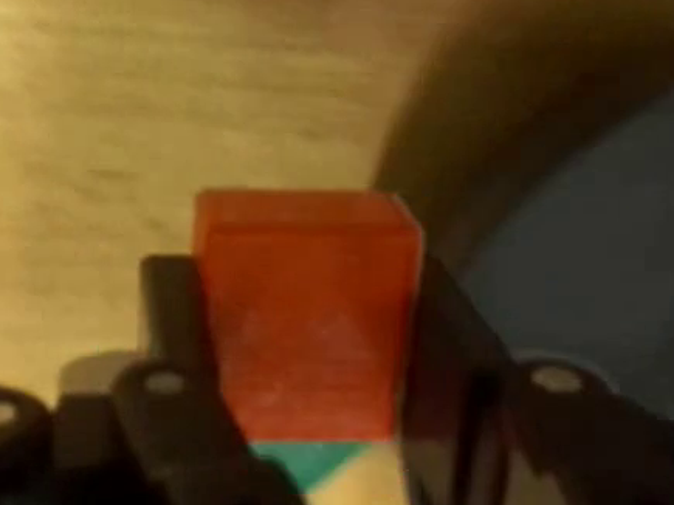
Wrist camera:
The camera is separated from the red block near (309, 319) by 15.7 centimeters.
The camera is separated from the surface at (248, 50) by 27.3 centimeters.
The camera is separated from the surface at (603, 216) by 31.1 centimeters.
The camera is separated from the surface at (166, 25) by 26.6 centimeters.
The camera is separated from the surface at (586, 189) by 30.6 centimeters.
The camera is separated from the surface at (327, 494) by 33.9 centimeters.
